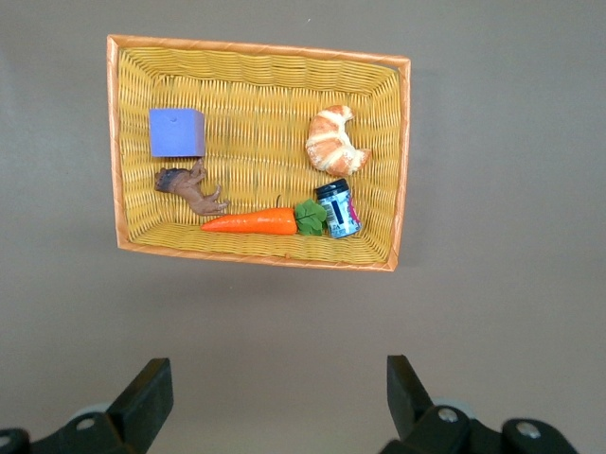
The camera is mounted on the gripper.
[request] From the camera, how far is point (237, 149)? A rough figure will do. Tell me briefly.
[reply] Measured from the camera, point (237, 149) is 550 mm away.
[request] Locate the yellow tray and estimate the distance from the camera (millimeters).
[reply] (403, 161), 488 mm
